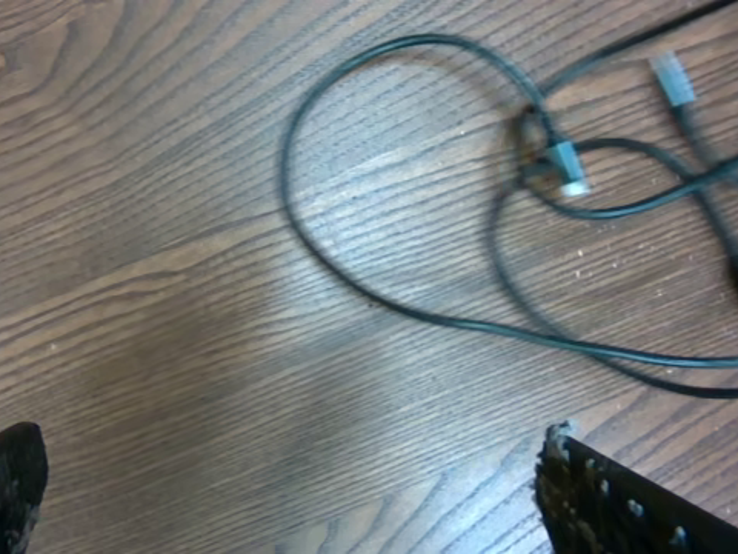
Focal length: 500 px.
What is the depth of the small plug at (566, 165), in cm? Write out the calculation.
Real size: about 2.8 cm
Endpoints: (559, 144), (577, 196)
Size in the image = sqrt((577 - 559)^2 + (196 - 144)^2) = 55 px
Depth = focal length * real size / size in the image = 500 * 2.8 / 55 = 25.5 cm
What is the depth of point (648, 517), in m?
0.067
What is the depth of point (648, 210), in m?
0.258
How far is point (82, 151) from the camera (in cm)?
24.5
